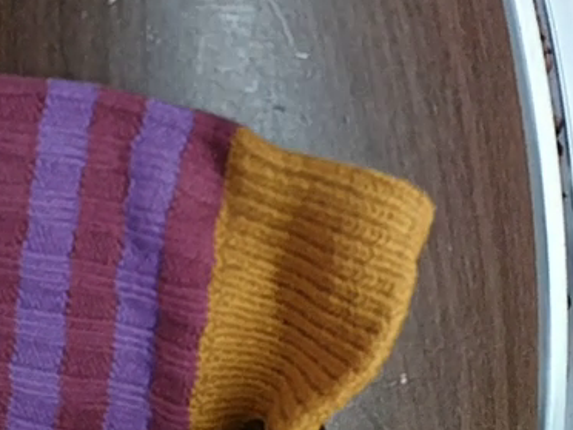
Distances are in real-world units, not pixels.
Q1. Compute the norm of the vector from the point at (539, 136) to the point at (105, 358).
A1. Roughly 5.4 inches in a straight line.

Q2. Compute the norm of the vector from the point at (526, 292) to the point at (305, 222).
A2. Roughly 3.7 inches in a straight line.

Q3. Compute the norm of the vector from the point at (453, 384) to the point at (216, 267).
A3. Roughly 3.2 inches in a straight line.

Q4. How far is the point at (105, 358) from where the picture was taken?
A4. Roughly 3.7 inches.

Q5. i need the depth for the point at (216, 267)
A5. Somewhere near 3.8 inches.

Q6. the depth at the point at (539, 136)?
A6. 5.9 inches or so.

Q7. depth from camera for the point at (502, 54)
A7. Roughly 5.6 inches from the viewpoint.

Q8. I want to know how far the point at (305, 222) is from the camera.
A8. 3.6 inches or so.

